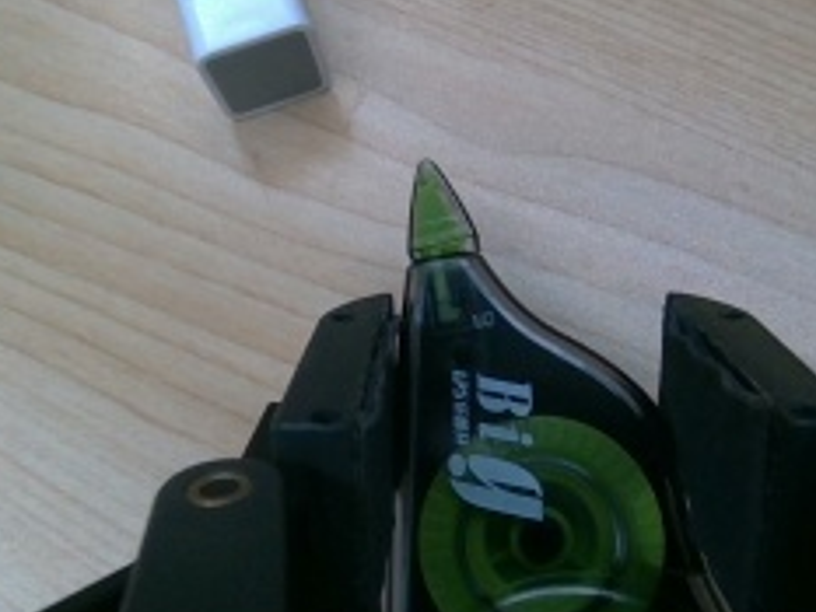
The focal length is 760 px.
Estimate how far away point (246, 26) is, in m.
0.121
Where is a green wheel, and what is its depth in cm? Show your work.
Pixel: (541, 589)
Opposite edges: (434, 601), (654, 491)
Size in pixels = sqrt((654 - 434)^2 + (601 - 491)^2) = 246 px
Physical size ≈ 2.6 cm
Distance = focal length * physical size / size in pixels = 760 * 2.6 / 246 = 8.0 cm
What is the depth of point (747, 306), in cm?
12.7
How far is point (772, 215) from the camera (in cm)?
13.1
